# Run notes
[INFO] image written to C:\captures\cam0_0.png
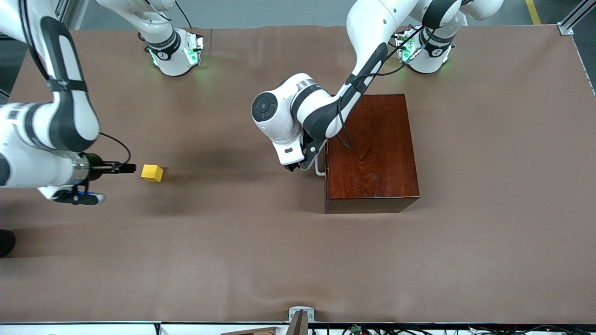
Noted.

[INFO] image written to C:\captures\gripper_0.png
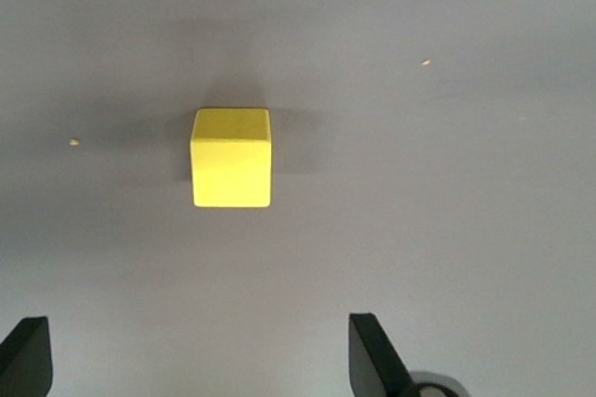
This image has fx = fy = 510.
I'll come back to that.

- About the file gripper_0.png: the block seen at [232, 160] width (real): 2.0 inches.
